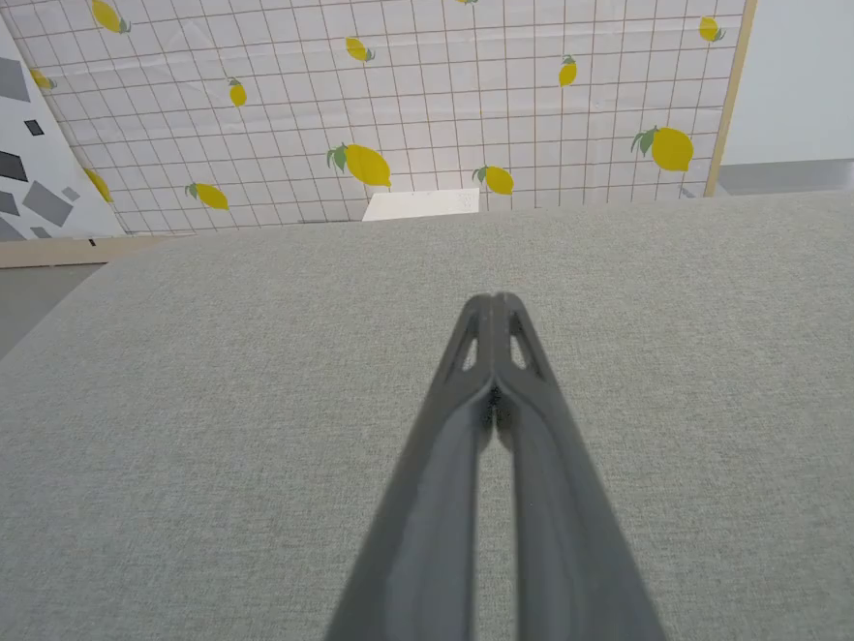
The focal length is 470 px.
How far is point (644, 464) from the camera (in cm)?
22.7
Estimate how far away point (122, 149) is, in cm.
93.2
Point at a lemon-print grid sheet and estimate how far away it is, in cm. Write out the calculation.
Pixel: (511, 68)
Opposite edges: (41, 88), (730, 88)
Size in the image = 730 - 41 = 689 px
Real size ~ 127.0 cm
Depth = focal length * real size / size in the image = 470 * 127.0 / 689 = 86.6 cm
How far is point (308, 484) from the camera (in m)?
0.235
